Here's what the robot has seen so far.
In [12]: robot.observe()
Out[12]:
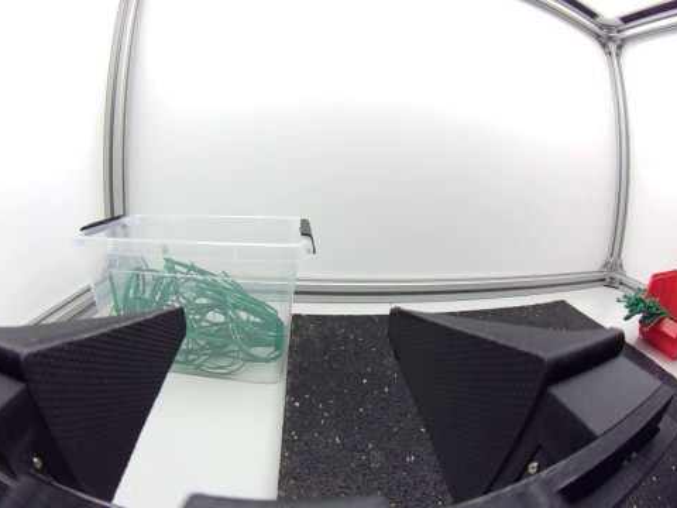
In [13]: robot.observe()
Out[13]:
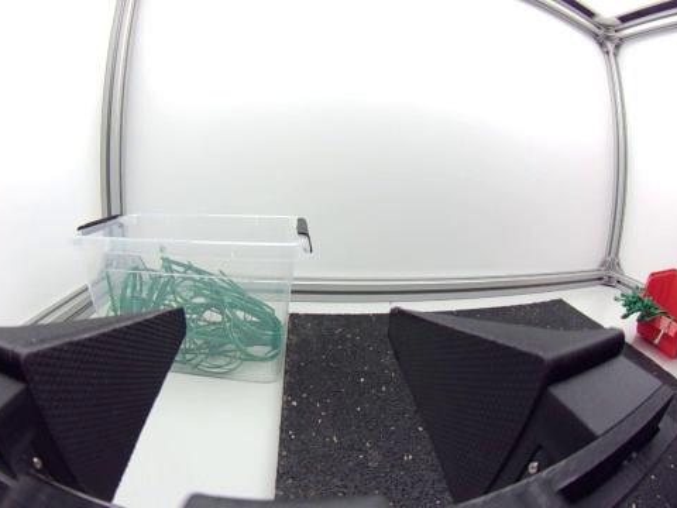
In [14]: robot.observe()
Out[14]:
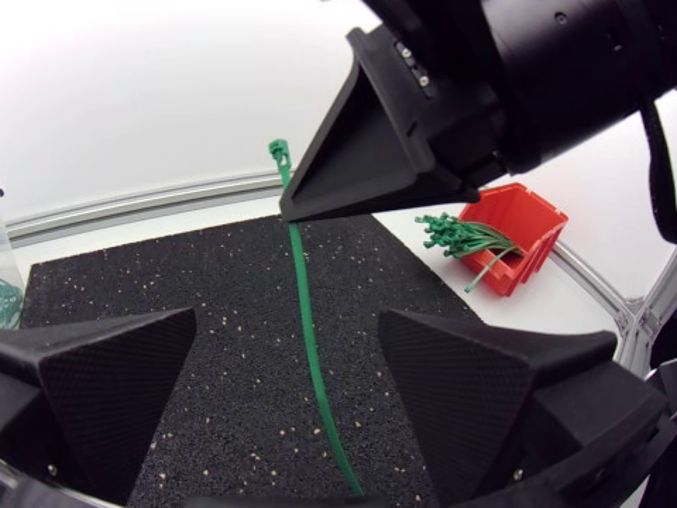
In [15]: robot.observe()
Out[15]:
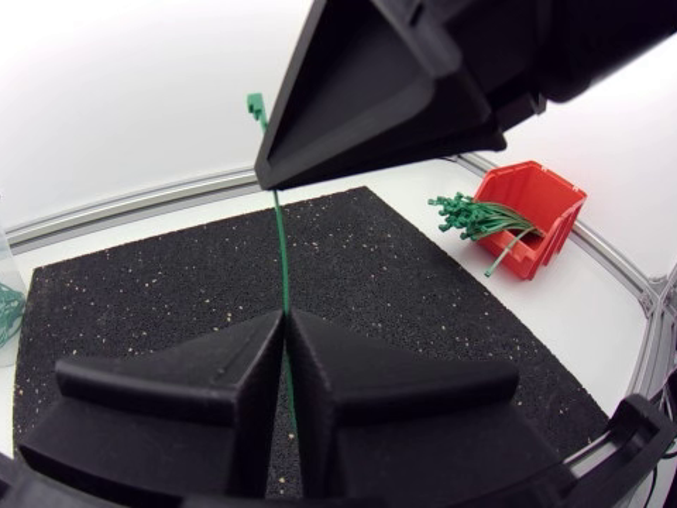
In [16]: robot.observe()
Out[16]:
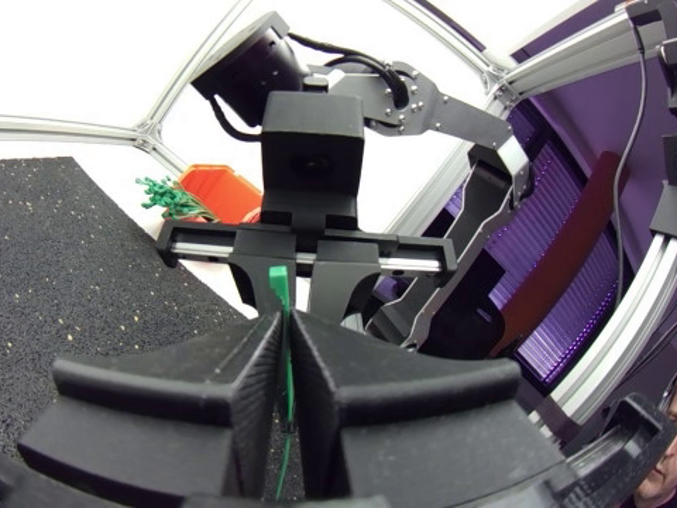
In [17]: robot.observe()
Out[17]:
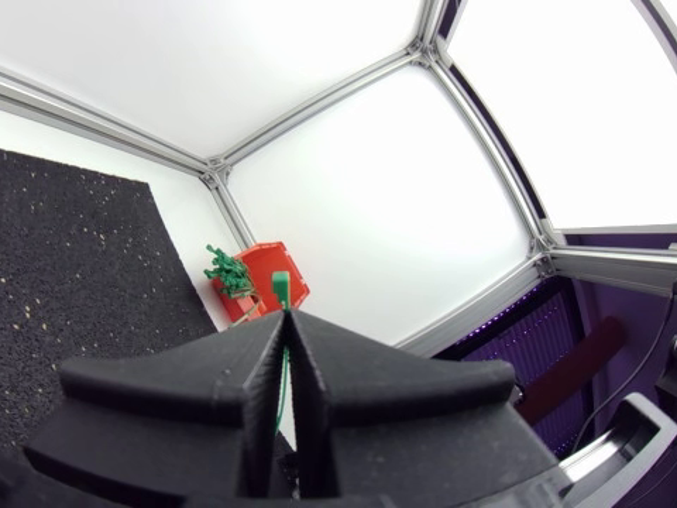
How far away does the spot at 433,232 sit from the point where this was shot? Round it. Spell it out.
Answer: Thirty-four inches.
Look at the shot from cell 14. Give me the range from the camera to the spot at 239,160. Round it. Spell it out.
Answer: Twenty-three inches.
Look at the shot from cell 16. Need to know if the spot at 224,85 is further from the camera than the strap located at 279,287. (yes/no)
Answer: Yes.
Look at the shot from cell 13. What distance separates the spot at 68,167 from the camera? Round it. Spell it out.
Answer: Fifteen inches.
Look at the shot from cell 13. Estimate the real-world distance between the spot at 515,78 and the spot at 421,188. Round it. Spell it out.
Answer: Fifteen inches.
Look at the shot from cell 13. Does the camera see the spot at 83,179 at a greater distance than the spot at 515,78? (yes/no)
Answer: No.
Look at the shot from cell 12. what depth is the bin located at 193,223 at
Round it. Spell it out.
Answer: Eighteen inches.
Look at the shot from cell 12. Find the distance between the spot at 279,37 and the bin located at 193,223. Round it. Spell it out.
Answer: Sixteen inches.
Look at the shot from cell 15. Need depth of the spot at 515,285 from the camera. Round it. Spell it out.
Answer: Eighteen inches.
